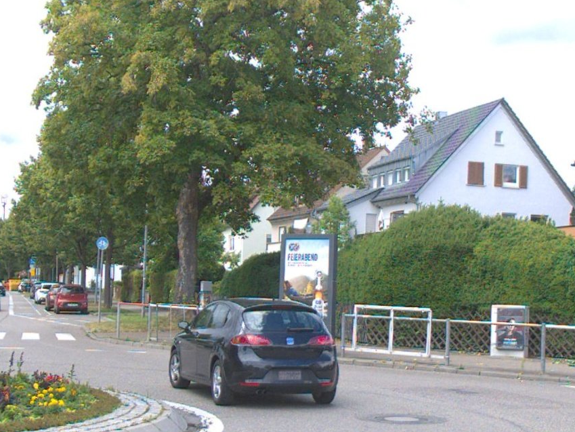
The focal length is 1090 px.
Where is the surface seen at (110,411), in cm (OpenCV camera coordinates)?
(-199, 209, 1215)

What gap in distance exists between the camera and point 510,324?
24900mm

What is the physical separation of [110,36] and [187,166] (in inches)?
170

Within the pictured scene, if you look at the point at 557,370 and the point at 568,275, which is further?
the point at 568,275

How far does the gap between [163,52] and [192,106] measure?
9.17ft

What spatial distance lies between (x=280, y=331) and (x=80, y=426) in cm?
487

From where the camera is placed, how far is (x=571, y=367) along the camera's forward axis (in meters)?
22.8

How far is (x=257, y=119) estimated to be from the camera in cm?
3351

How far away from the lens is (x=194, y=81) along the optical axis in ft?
128

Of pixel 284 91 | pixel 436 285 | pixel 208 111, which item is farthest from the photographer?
pixel 284 91

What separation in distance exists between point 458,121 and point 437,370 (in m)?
47.2

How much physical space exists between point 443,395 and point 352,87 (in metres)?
20.8

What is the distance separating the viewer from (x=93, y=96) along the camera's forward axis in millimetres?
33156

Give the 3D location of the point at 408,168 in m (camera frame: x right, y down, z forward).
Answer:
(7.22, -2.67, 65.71)

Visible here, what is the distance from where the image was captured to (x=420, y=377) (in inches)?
807

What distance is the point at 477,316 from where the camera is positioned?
25.8 metres

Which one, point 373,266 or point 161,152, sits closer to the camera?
point 373,266

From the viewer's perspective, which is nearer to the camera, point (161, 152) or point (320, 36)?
point (161, 152)

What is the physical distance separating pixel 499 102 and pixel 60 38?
123 ft

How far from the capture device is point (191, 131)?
31.2m

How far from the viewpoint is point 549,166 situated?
6514 cm

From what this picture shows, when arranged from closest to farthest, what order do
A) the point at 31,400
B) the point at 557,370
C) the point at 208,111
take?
the point at 31,400, the point at 557,370, the point at 208,111

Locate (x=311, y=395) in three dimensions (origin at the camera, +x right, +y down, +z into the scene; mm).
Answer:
(331, 2298, 14613)
